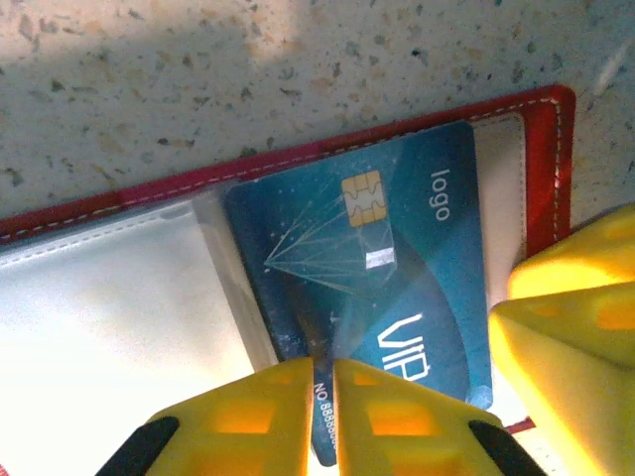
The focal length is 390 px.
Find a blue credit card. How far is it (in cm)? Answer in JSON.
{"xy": [360, 243], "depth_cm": 8.6}
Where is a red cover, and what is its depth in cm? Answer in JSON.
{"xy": [548, 108], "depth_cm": 8.7}
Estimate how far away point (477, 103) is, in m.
0.087
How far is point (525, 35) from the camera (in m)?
0.083
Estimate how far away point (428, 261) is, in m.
0.091
